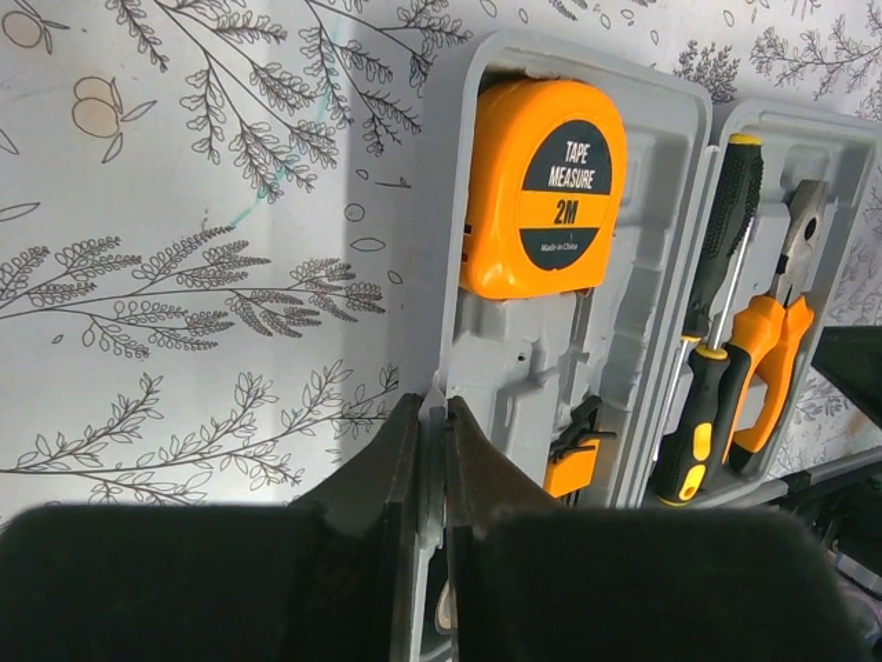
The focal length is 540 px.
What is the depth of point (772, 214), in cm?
23.4
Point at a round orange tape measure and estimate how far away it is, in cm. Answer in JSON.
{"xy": [549, 157], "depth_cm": 13.4}
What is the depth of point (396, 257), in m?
0.18
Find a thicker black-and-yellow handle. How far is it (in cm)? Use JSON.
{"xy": [684, 454], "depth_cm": 25.8}
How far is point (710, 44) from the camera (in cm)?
20.8
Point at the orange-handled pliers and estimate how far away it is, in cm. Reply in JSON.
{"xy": [769, 327], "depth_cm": 25.2}
